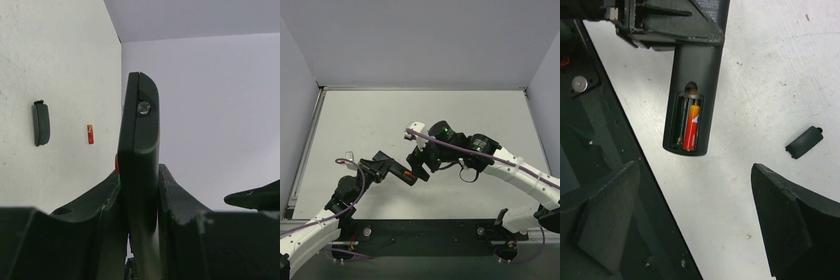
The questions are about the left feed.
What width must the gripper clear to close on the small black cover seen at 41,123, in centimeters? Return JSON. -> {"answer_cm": 2.1}
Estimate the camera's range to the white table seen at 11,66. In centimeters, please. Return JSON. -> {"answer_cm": 27.4}
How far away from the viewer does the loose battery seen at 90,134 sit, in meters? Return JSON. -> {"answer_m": 0.522}
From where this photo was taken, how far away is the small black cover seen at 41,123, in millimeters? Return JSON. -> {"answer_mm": 315}
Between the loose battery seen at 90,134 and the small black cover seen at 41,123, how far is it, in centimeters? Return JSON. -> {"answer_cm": 20.7}
